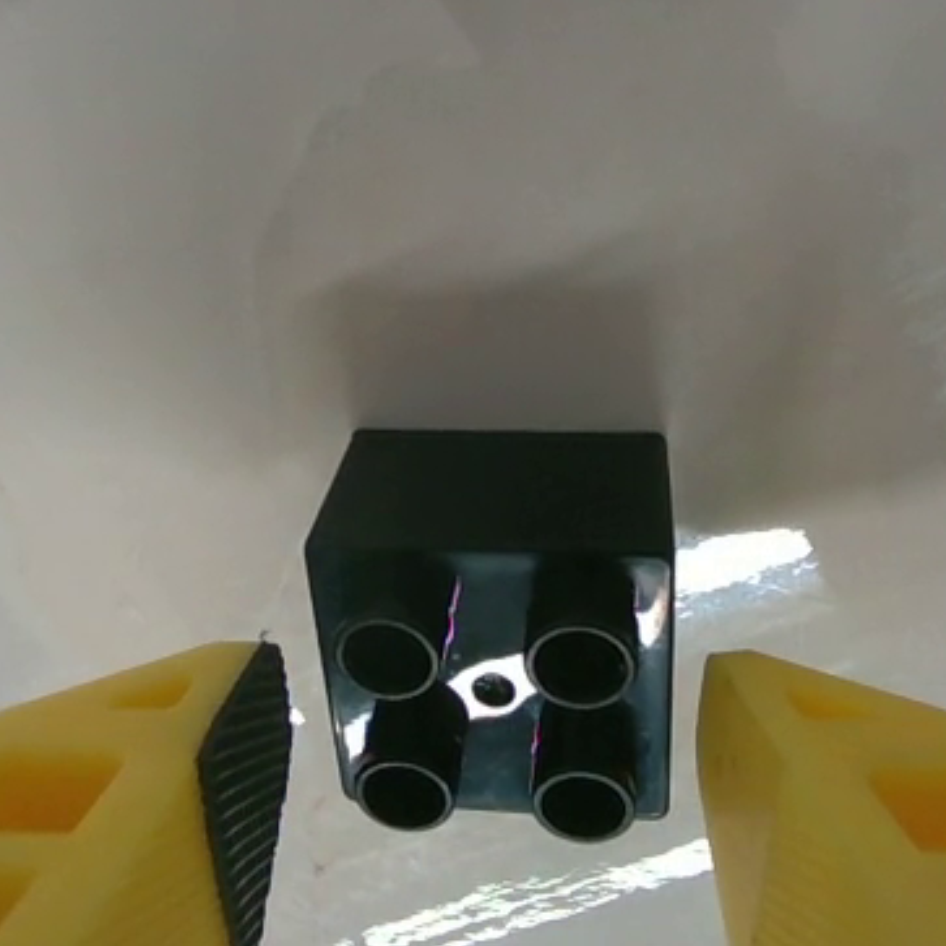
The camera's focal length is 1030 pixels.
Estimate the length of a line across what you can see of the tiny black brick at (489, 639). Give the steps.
True size: about 3.5 cm
Endpoints: (486, 810), (493, 432)
Size in pixels = sqrt((493 - 486)^2 + (810 - 432)^2) = 378 px
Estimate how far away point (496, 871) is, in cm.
13.0
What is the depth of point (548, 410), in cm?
10.0
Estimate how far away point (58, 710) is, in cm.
7.6
